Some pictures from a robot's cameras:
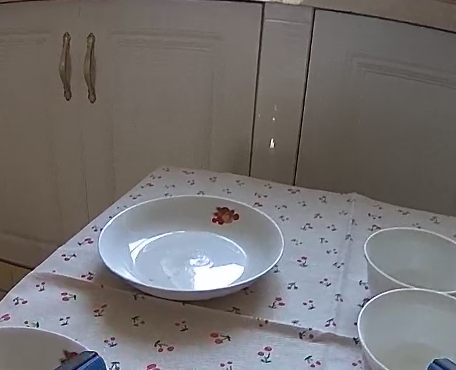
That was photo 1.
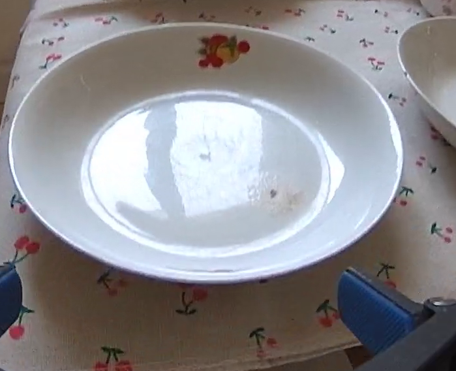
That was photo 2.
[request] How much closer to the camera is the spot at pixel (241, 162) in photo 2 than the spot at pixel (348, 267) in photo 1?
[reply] 25.7 cm
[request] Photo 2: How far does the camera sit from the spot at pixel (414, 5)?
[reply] 40.7 cm
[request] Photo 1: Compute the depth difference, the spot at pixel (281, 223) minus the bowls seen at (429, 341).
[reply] 22.3 cm
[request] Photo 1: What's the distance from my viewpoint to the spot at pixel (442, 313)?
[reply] 35.6 cm
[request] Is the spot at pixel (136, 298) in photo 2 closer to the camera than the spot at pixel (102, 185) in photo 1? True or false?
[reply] true
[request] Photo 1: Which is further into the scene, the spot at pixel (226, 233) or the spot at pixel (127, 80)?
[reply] the spot at pixel (127, 80)
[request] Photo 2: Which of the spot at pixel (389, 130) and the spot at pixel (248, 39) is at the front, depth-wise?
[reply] the spot at pixel (389, 130)
